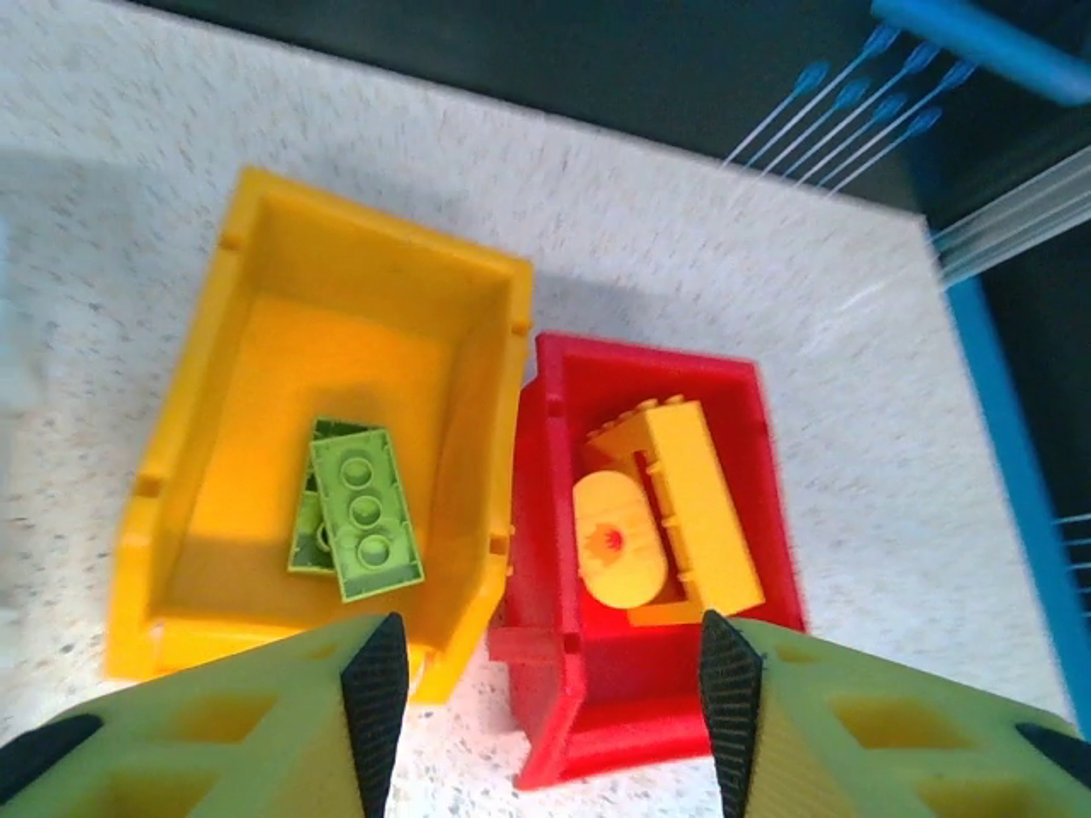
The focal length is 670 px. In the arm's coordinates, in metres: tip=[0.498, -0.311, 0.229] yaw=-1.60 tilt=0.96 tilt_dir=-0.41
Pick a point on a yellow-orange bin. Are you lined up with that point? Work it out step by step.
Yellow-orange bin: at (179, 462)
Spot straight below the gripper: (314, 667)
Error right in the image ~ -0.060 m
Error up in the image ~ 0.059 m
Image right, in the arm's axes = (cos(yaw), sin(yaw)) = (cos(-1.60), sin(-1.60)) = (-0.029, -1.000)
Image up, in the arm's axes = (-sin(yaw), cos(yaw)) = (1.000, -0.029)
Move = error right * image right + error up * image up = -0.060 * (-0.029, -1.000) + 0.059 * (1.000, -0.029) = (0.061, 0.058) m
Goal = tip + move = (0.498, -0.311) + (0.061, 0.058) = (0.559, -0.253) m
Distance to move = sqrt(0.061**2 + 0.058**2) = 0.084 m
Lined up (within 0.02 m)? 0.084 >= 0.02, so no
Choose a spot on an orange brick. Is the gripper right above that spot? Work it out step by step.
Orange brick: at (691, 486)
Spot straight below the gripper: (314, 667)
Error right in the image ~ 0.143 m
Error up in the image ~ 0.079 m
Image right, in the arm's axes = (cos(yaw), sin(yaw)) = (cos(-1.60), sin(-1.60)) = (-0.029, -1.000)
Image up, in the arm's axes = (-sin(yaw), cos(yaw)) = (1.000, -0.029)
Move = error right * image right + error up * image up = 0.143 * (-0.029, -1.000) + 0.079 * (1.000, -0.029) = (0.075, -0.145) m
Goal = tip + move = (0.498, -0.311) + (0.075, -0.145) = (0.573, -0.456) m
Distance to move = sqrt(0.075**2 + (-0.145)**2) = 0.163 m
Lined up (within 0.02 m)? 0.163 >= 0.02, so no
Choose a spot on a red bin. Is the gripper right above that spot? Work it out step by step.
Red bin: at (551, 510)
Spot straight below the gripper: (314, 667)
Error right in the image ~ 0.068 m
Error up in the image ~ 0.058 m
Image right, in the arm's axes = (cos(yaw), sin(yaw)) = (cos(-1.60), sin(-1.60)) = (-0.029, -1.000)
Image up, in the arm's axes = (-sin(yaw), cos(yaw)) = (1.000, -0.029)
Move = error right * image right + error up * image up = 0.068 * (-0.029, -1.000) + 0.058 * (1.000, -0.029) = (0.056, -0.070) m
Goal = tip + move = (0.498, -0.311) + (0.056, -0.070) = (0.554, -0.381) m
Distance to move = sqrt(0.056**2 + (-0.070)**2) = 0.090 m
Lined up (within 0.02 m)? 0.090 >= 0.02, so no
